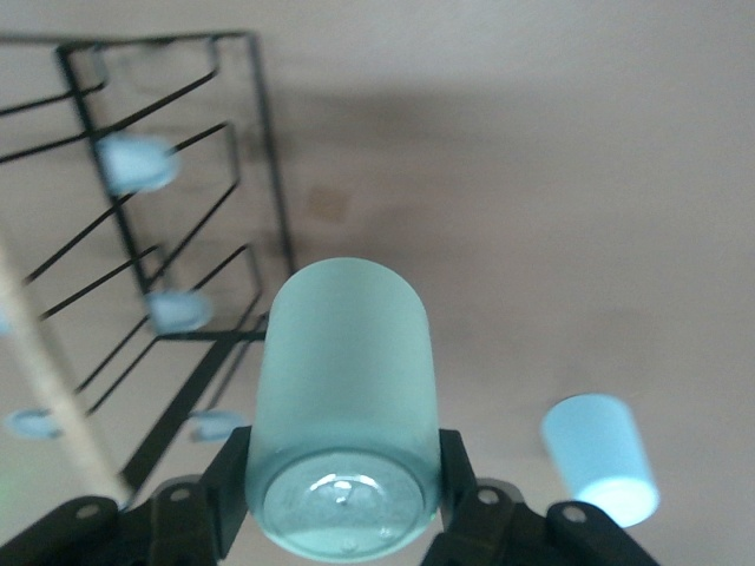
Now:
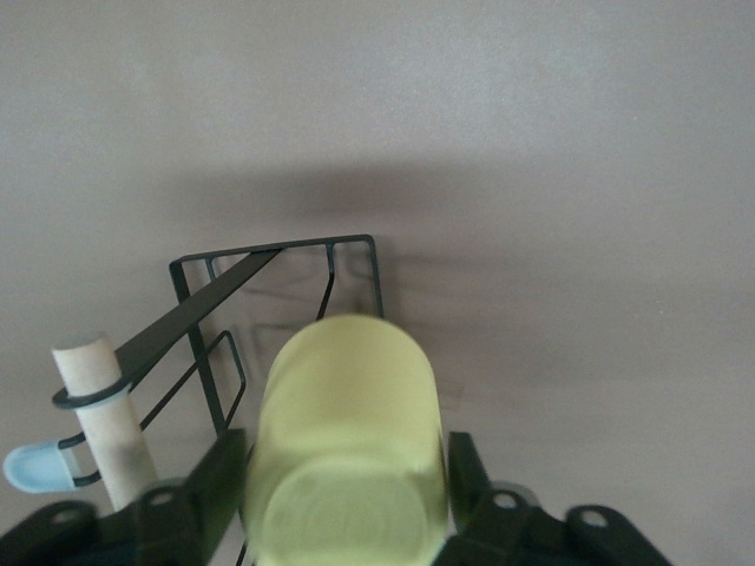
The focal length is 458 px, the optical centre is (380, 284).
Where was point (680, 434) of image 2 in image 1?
[547, 259]
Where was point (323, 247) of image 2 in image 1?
[207, 40]
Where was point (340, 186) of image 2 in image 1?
out of view
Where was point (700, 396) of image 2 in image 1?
[567, 222]
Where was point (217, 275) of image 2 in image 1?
[108, 69]
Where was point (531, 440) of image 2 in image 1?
[411, 258]
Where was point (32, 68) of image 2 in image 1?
out of view
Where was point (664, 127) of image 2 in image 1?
out of view
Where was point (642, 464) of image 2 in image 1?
[512, 287]
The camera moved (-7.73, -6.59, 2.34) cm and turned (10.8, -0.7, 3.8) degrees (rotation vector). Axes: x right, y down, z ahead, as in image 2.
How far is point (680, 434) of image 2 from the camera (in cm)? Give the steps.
Match in image 1: (547, 259)
Lens distortion: small
Corrected for the turn = (547, 259) rotated by (-10.8, 0.7, -3.8) degrees = (555, 334)
Disparity in x = 555 - 680 = -125 px
Pixels from centre = 555 - 380 = 175 px
Depth = (focal length * move right - pixels from centre * move ahead) / disparity = (458 * (-7.73) - 175 * 2.34) / (-125) = (-3540.34 - 409.5) / (-125) = -3949.84 / (-125) = 31.6 cm
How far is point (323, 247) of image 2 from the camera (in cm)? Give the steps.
Match in image 1: (207, 40)
Lens distortion: small
Corrected for the turn = (207, 40) rotated by (-10.8, 0.7, -3.8) degrees = (214, 153)
Disparity in x = 214 - 323 = -109 px
Pixels from centre = 214 - 380 = -166 px
Depth = (focal length * move right - pixels from centre * move ahead) / disparity = (458 * (-7.73) - (-166) * 2.34) / (-109) = (-3540.34 - (-388.44)) / (-109) = -3151.9 / (-109) = 28.9 cm
